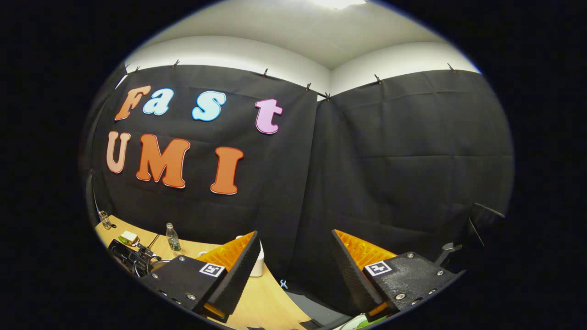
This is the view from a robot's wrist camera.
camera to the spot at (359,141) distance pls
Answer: Roughly 82.1 cm
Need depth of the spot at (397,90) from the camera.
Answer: Roughly 58.1 cm
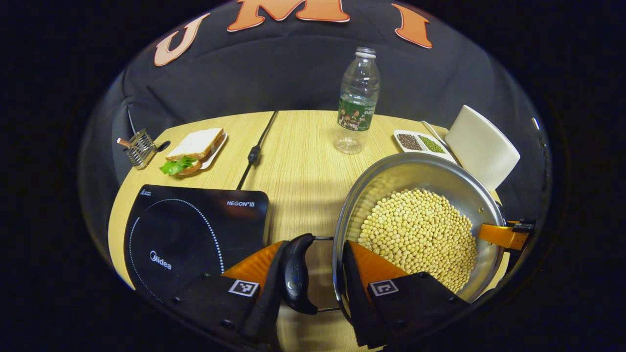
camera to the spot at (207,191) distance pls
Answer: Roughly 15.9 cm
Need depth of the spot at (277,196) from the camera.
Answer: Roughly 21.5 cm
